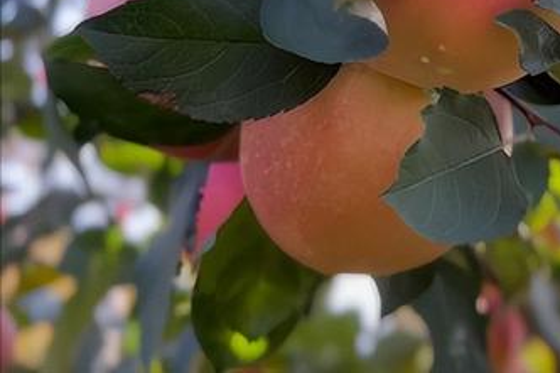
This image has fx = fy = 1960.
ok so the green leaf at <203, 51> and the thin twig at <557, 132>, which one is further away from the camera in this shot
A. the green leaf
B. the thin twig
B

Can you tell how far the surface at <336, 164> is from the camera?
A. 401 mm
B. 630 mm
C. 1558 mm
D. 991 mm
B

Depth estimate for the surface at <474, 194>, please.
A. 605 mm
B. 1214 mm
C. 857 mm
A

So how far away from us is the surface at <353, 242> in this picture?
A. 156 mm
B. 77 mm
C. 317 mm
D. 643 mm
D

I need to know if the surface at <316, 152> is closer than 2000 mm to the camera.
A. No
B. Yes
B

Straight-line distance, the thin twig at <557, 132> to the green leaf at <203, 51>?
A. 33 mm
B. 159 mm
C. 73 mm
B

